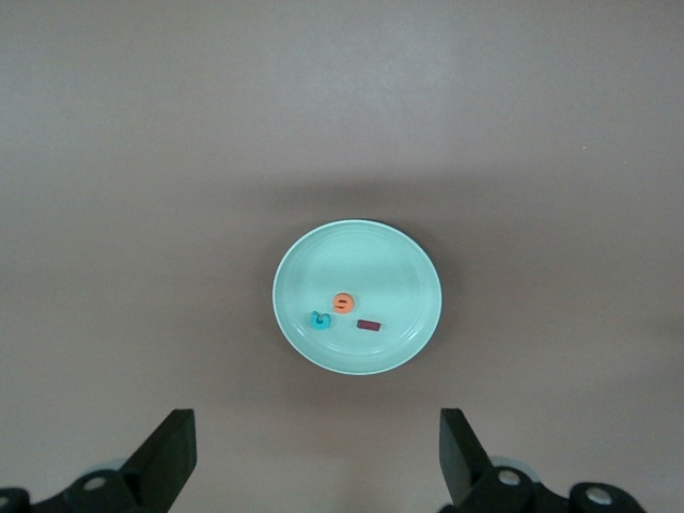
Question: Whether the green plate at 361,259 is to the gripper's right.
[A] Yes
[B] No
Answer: A

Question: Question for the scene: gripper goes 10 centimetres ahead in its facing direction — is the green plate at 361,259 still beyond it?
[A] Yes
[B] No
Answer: A

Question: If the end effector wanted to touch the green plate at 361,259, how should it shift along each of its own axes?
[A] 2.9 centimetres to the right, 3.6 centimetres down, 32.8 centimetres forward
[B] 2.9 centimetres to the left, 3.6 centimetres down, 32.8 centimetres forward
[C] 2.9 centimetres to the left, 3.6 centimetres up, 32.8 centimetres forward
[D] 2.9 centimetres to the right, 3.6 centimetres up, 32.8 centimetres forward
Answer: D

